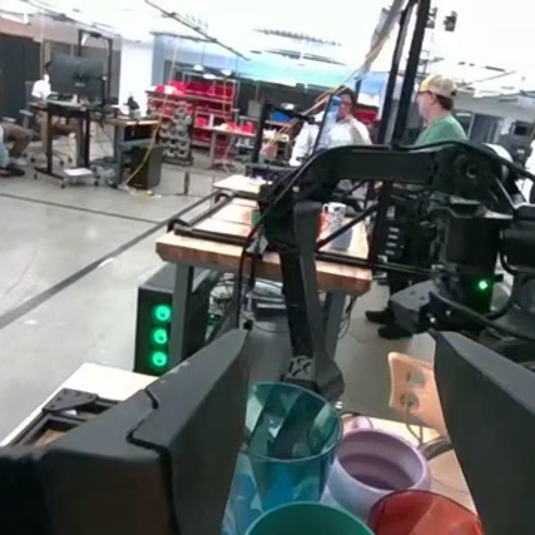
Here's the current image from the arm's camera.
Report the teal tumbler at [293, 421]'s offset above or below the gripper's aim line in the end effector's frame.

Down: 7.1in.

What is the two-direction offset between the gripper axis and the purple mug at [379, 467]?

Right: 2.0in and down: 9.6in.

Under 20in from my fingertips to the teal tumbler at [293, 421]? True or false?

True.

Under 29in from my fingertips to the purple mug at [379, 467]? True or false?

True.

